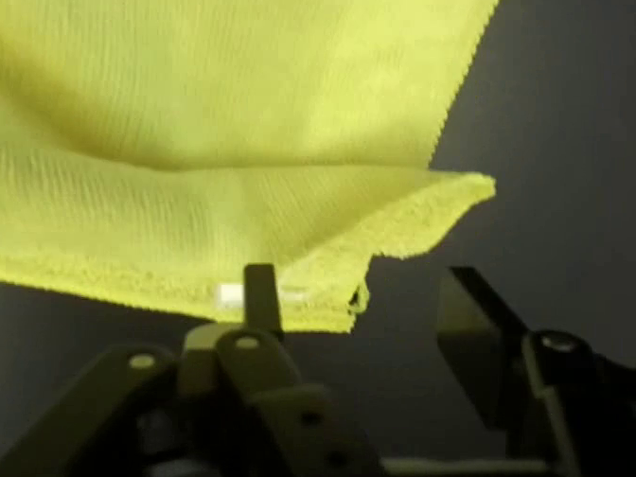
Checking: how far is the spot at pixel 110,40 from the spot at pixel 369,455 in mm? Best guess: 130 millimetres.
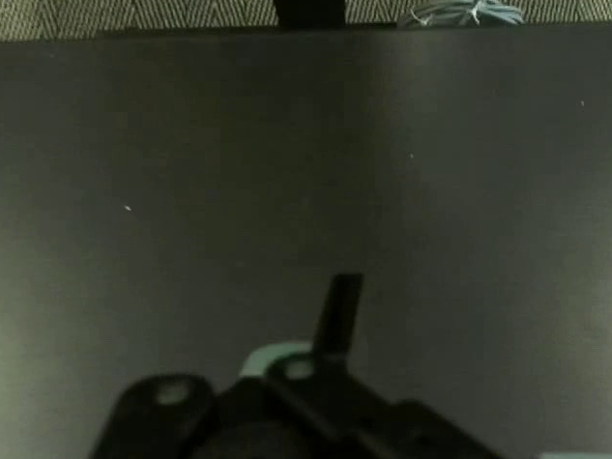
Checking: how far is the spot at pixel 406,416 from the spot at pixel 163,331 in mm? Best guess: 292 millimetres.
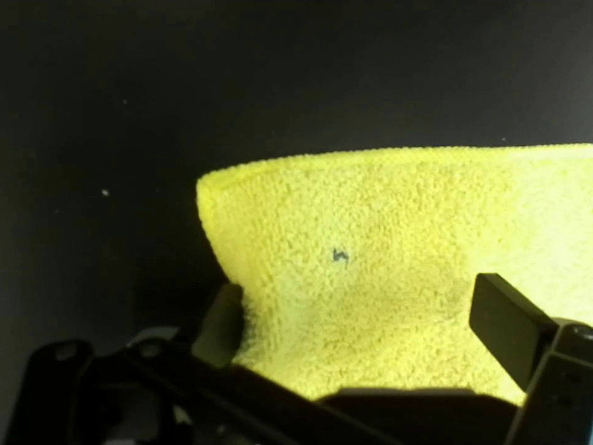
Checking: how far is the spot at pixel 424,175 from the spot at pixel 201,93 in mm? Best guess: 83 millimetres.
